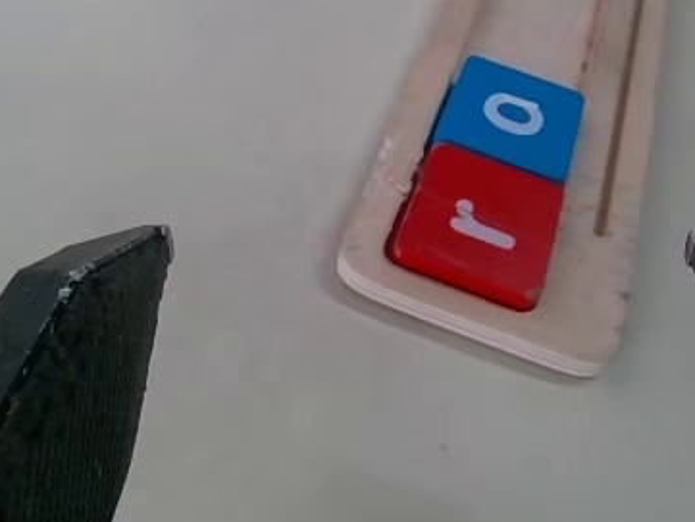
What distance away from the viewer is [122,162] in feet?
0.540

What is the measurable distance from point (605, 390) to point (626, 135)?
0.221 ft

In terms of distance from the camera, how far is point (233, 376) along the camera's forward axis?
144 mm

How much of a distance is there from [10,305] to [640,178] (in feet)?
0.487

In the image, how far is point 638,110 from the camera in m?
0.191

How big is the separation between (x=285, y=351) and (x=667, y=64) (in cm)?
14.1

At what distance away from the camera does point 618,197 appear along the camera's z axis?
0.175 m

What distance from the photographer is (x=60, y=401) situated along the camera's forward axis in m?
0.071

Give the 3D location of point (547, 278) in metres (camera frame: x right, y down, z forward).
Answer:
(0.042, 0.004, 0.160)

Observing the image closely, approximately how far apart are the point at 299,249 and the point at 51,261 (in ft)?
0.267

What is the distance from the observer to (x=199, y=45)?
187mm

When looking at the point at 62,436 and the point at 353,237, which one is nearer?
the point at 62,436

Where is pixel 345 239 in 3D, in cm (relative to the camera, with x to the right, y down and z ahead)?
(0.0, -0.5, 16.0)

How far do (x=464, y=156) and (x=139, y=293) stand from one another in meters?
0.096

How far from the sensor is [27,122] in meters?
0.165

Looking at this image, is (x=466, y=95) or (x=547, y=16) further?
(x=547, y=16)

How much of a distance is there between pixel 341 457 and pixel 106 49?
4.43 inches

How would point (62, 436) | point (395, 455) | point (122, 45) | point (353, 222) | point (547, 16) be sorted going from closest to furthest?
point (62, 436)
point (395, 455)
point (353, 222)
point (122, 45)
point (547, 16)

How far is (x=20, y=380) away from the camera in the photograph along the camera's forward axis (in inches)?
2.57

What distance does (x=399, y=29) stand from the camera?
0.663ft

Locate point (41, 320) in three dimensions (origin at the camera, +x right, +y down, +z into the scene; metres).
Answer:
(-0.028, 0.005, 0.071)

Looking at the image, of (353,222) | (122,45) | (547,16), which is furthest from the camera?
(547,16)
